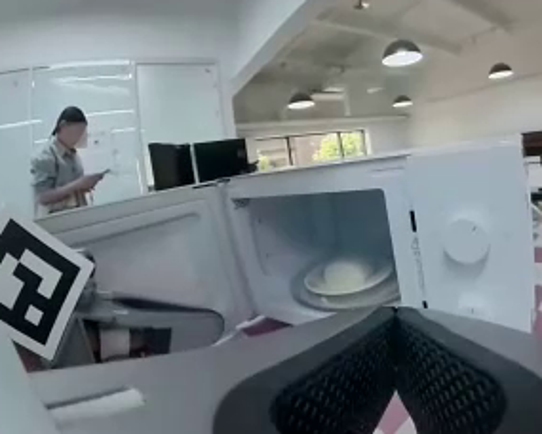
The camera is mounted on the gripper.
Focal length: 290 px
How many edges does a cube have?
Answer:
A cube has twelve edges.
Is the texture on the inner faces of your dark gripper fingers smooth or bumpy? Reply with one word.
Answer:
Bumpy
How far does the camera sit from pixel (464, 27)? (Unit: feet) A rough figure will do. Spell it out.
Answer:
eleven feet
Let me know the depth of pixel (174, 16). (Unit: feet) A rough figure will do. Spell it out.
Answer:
nine feet
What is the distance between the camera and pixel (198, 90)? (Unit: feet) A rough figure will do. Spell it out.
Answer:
ten feet
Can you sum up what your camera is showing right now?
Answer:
A white microwave stands open with a dish inside, seen past the gripper's dark fingers, while someone in a dark cap stands in the background of a bright room.
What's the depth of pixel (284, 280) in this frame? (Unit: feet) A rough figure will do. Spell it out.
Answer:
two feet
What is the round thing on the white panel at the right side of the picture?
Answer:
It is a white control knob on the microwave.
